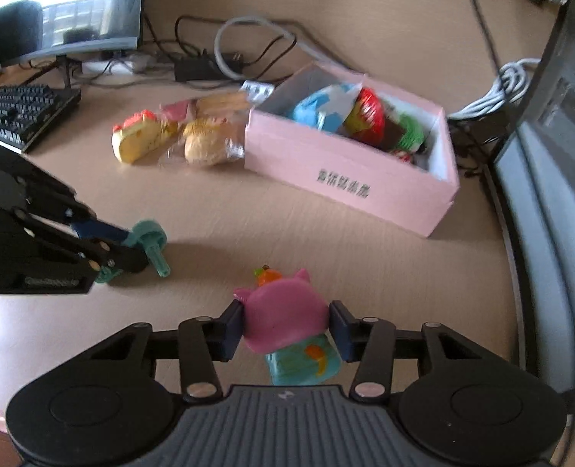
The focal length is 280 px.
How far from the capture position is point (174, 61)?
44.7 cm

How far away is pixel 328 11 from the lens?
0.33 m

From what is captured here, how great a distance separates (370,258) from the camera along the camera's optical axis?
246 millimetres

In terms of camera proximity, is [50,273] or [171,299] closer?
[50,273]

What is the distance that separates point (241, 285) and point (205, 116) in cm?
19.5

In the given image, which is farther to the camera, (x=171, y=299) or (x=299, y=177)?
(x=299, y=177)

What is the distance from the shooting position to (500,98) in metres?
0.31

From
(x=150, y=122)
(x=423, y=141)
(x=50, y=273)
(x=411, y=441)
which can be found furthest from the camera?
(x=423, y=141)

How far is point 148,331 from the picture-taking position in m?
0.08

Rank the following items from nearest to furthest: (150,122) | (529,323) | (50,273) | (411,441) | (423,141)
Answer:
(411,441), (50,273), (529,323), (150,122), (423,141)

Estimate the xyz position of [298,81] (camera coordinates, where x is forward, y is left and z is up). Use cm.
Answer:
(30.9, -1.3, 18.0)

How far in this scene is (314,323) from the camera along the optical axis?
0.12 m

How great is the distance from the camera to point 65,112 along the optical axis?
12.19 inches

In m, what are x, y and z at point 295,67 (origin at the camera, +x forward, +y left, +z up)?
(0.415, -0.013, 0.270)

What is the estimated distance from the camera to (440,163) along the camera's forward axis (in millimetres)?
284

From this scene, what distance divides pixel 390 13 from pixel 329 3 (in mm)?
88

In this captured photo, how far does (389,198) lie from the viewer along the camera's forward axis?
252 millimetres

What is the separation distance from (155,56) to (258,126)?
1.279ft

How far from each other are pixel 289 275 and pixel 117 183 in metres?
0.20

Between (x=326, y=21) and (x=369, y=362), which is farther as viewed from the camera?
(x=326, y=21)

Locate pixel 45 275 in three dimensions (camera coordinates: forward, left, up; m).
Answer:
(0.098, 0.112, -0.018)

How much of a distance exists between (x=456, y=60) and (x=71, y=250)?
1.622 ft

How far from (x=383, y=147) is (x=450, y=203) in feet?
0.37
